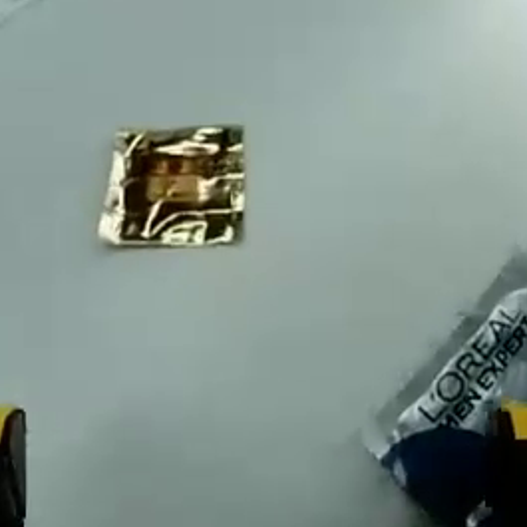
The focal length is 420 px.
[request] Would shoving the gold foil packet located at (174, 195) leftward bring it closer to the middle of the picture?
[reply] no
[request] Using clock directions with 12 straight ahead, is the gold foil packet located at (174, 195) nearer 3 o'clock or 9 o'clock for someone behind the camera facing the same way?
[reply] 9 o'clock
